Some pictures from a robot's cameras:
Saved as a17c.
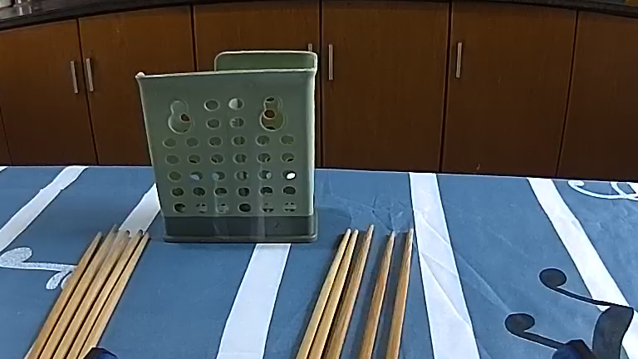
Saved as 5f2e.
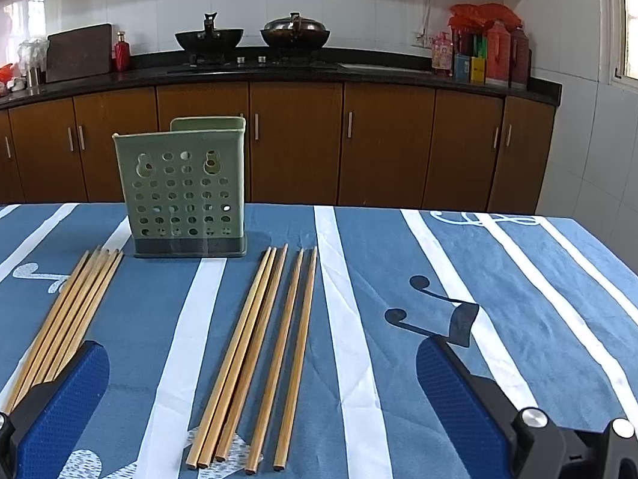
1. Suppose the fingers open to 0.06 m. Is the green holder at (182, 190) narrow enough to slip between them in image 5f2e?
nope
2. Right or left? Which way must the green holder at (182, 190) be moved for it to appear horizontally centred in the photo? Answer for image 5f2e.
right
